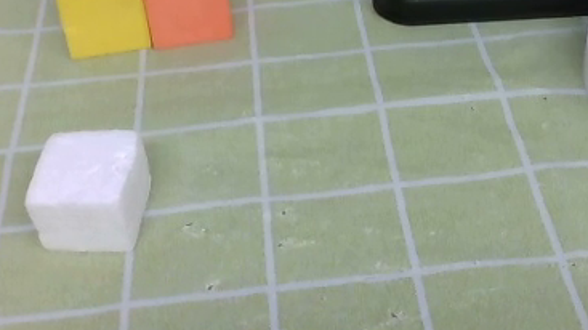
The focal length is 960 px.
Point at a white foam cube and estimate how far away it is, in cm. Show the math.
Position in the image: (88, 193)
Edges: (26, 191), (149, 191)
Apparent size = 149 - 26 = 123 px
Actual size ≈ 4.4 cm
Depth = focal length × actual size / apparent size = 960 × 4.4 / 123 = 34.3 cm
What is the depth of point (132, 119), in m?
0.409
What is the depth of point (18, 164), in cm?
39.2
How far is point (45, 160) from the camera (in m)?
0.357
